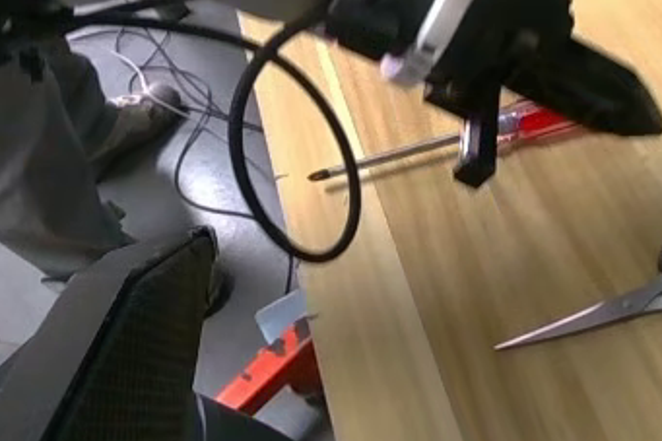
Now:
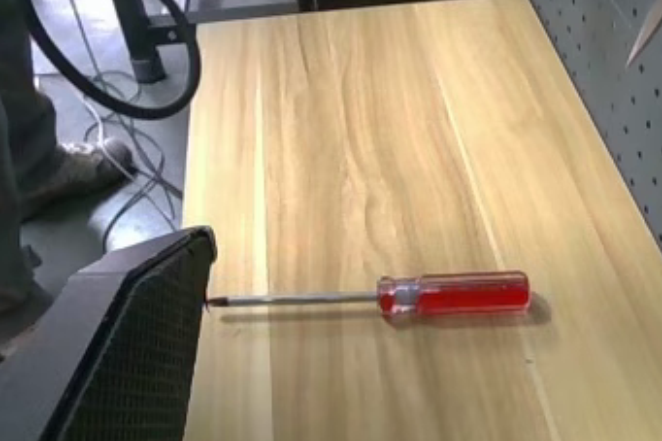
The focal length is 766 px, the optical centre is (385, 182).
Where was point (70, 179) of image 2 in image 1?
[128, 132]
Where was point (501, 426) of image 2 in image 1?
[633, 224]
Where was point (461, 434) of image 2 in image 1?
[594, 241]
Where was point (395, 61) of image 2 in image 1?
out of view
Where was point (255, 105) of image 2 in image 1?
out of view
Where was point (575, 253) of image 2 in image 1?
out of view
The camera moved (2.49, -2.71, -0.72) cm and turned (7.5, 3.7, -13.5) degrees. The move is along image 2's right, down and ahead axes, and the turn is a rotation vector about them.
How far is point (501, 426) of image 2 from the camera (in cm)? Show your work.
Same point in image 1: (633, 224)
Lens distortion: small
Corrected for the turn = (633, 224) rotated by (-7.5, -3.7, 13.5) degrees = (556, 375)
Shift in x = 556 − 501 = 55 px
Pixels from centre = 556 − 385 = 171 px
Depth = (focal length × move right − pixels from centre × move ahead) / shift = (766 × 2.49 − 171 × (-0.72)) / 55 = (1907.34 − (-123.12)) / 55 = 2030.46 / 55 = 36.9 cm
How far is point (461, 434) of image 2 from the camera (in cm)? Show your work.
Same point in image 1: (594, 241)
Lens distortion: small
Corrected for the turn = (594, 241) rotated by (-7.5, -3.7, 13.5) degrees = (515, 383)
Shift in x = 515 − 461 = 54 px
Pixels from centre = 515 − 385 = 130 px
Depth = (focal length × move right − pixels from centre × move ahead) / shift = (766 × 2.49 − 130 × (-0.72)) / 54 = (1907.34 − (-93.6)) / 54 = 2000.94 / 54 = 37.1 cm
